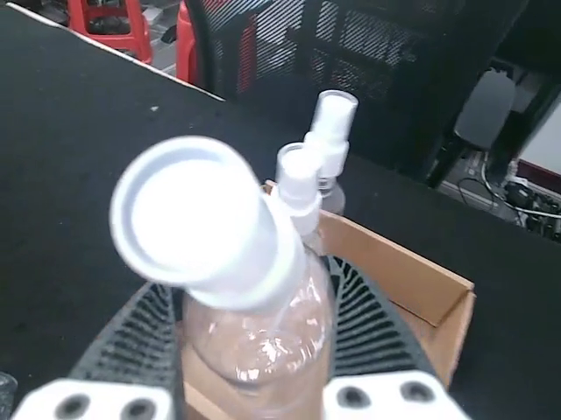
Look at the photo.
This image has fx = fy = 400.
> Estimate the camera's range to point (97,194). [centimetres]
Approx. 32.8 cm
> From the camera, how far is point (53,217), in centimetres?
Approx. 30.9 cm
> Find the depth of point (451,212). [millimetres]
Approx. 354 mm
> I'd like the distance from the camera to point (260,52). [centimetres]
Approx. 59.0 cm
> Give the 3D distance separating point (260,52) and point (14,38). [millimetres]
Approx. 316 mm
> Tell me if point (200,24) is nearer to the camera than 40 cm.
No
